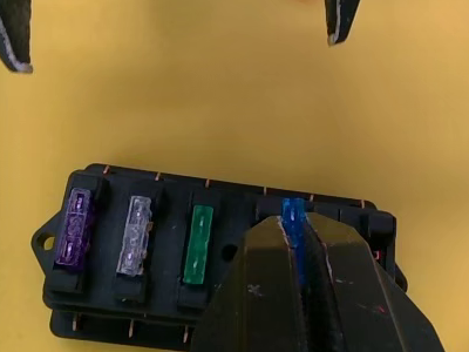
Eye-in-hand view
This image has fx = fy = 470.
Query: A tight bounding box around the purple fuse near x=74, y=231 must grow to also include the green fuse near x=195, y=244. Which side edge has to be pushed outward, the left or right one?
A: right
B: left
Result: A
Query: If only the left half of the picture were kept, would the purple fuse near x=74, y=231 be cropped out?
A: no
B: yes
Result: A
